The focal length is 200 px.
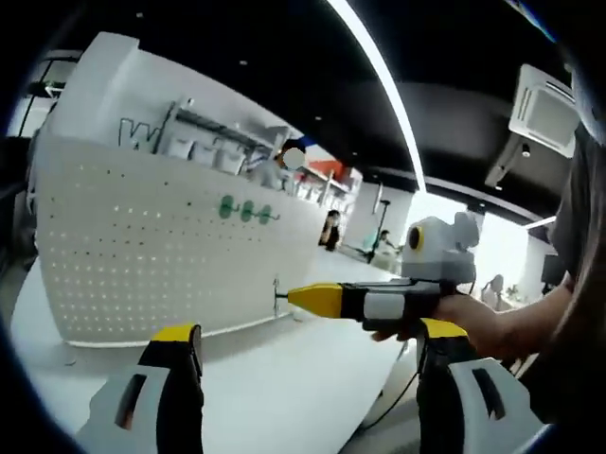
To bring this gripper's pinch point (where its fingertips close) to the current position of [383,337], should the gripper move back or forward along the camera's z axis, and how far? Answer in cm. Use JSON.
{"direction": "forward", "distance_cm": 5.4}

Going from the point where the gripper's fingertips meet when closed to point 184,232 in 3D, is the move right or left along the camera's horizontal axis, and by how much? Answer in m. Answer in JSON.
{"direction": "left", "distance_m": 0.212}

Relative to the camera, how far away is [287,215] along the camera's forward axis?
498 millimetres

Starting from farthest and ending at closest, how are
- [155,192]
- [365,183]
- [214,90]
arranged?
[365,183]
[214,90]
[155,192]

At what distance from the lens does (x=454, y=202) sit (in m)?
4.536

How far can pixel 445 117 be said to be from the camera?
1.960 meters

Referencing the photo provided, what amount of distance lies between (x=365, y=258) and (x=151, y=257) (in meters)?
2.260

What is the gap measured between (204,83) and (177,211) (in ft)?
9.426

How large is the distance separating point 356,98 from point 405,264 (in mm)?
2878

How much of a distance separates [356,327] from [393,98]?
2.299 m

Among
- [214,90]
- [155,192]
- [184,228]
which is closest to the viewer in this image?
[155,192]

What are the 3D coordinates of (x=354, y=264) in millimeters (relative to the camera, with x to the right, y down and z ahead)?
(453, 312, 1834)

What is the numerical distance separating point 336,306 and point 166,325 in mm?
376

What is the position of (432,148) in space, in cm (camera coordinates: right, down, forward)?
(228.6, -150.9, 290.5)

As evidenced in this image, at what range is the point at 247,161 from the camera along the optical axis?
295.9 cm

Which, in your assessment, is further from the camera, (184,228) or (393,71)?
(393,71)

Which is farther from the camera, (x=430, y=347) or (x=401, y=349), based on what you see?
(x=401, y=349)

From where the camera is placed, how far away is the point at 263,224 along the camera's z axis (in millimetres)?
448

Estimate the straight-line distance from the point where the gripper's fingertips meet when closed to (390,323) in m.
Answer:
0.076

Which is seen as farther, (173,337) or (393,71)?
(393,71)

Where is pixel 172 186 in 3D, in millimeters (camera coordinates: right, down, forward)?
(-215, -71, 268)

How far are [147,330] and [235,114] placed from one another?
10.061ft

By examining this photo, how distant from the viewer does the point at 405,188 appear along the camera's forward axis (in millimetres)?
5238

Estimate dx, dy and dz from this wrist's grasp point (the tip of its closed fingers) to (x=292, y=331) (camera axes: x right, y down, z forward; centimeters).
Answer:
(-4.0, 24.9, 42.3)

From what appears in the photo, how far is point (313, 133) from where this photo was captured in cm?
364.4

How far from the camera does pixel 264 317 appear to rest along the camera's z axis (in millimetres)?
553

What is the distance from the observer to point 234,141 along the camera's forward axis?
268.4 cm
